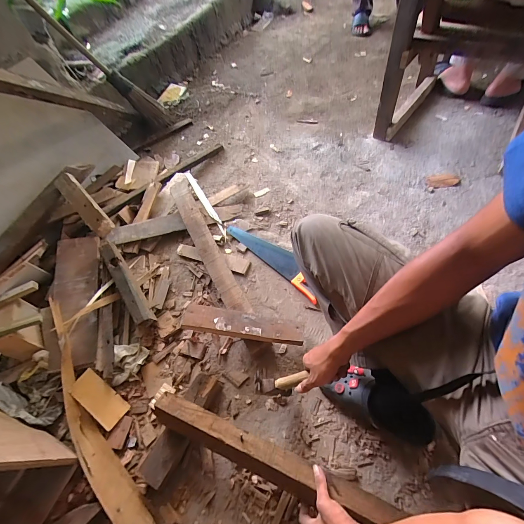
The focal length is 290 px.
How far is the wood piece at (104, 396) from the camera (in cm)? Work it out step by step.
Endpoints: (78, 377), (120, 419)
True size ≈ 15.1 cm
Size in the image = √((120 − 78)² + (419 − 377)²) = 59 px
Distance = focal length × true size ÷ size in the image = 290 × 15.1 ÷ 59 = 74.2 cm
